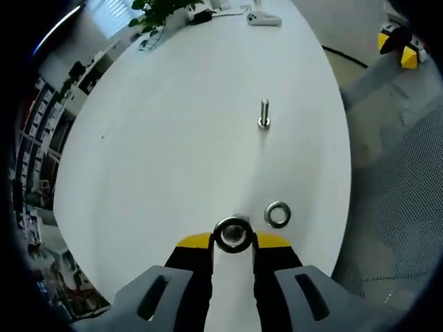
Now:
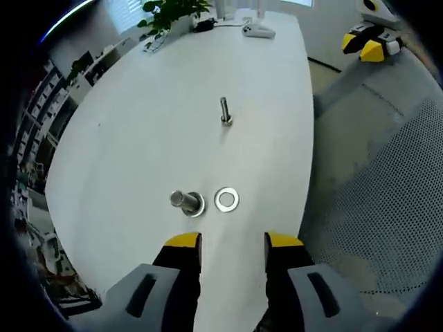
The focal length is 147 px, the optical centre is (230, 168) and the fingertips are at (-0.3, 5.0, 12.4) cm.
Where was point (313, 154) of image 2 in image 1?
[351, 155]
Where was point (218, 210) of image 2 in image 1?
[268, 226]
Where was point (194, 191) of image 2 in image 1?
[239, 209]
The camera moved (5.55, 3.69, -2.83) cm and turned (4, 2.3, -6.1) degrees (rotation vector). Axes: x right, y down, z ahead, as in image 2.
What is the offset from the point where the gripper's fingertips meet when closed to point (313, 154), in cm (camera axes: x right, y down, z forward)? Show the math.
Match in image 1: (351, 155)
Lens distortion: too large to triangulate
Depth by eye: about 23.7 cm
Right of the camera: about 15.3 cm
Down from the camera: about -2.6 cm
Offset = (right, down, depth) - fingertips = (15.3, -2.6, 23.7) - (-0.3, 5.0, 12.4) = (15.6, -7.6, 11.3) cm
Between the fingers? no
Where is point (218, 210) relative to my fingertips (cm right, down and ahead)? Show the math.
Match in image 1: (268, 226)
Lens distortion: too large to triangulate
Depth by eye: about 21.1 cm
Right of the camera: about -1.8 cm
Down from the camera: about 6.2 cm
Offset = (right, down, depth) - fingertips = (-1.8, 6.2, 21.1) - (-0.3, 5.0, 12.4) = (-1.5, 1.2, 8.7) cm
Between the fingers? no
